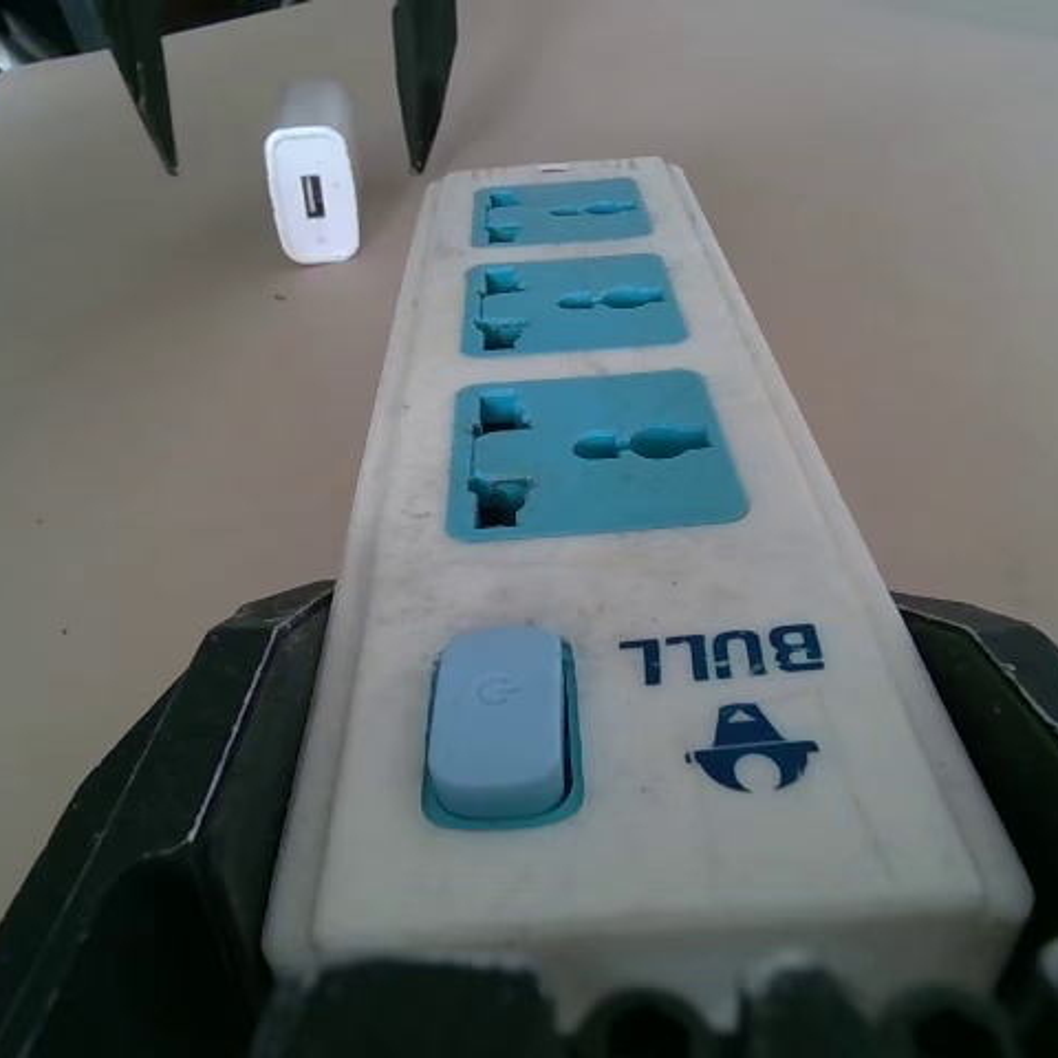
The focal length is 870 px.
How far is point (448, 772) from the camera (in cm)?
6.5
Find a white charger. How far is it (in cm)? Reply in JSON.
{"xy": [309, 142], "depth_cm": 25.0}
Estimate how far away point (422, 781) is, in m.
0.068
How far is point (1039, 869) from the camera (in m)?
0.063
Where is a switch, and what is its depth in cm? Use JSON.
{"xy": [494, 759], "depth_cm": 6.6}
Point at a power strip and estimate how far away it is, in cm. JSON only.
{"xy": [633, 743], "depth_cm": 7.0}
